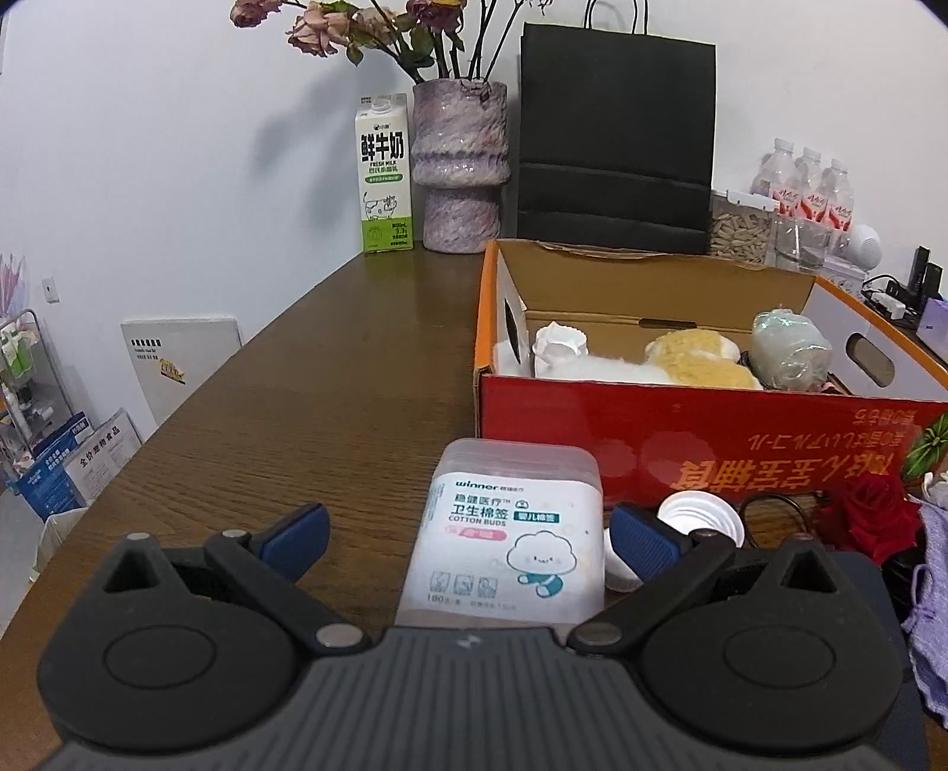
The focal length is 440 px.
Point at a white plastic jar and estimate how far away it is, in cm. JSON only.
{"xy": [508, 547], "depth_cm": 13.5}
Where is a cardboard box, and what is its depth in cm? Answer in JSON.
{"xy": [656, 440], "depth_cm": 17.2}
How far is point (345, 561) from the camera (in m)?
0.182
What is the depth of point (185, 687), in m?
0.040
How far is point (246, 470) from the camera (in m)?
0.230
